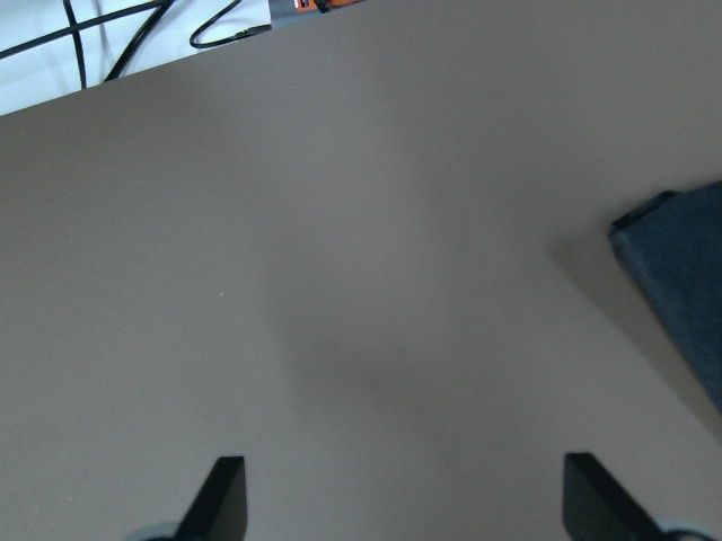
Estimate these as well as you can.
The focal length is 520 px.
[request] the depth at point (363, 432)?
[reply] 23.7 cm.
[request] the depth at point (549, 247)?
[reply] 26.2 cm.
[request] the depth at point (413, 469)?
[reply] 23.0 cm.
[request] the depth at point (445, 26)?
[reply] 29.6 cm.
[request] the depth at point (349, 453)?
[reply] 23.4 cm.
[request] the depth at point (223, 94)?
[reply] 29.1 cm.
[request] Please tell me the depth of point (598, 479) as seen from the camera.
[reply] 11.9 cm.
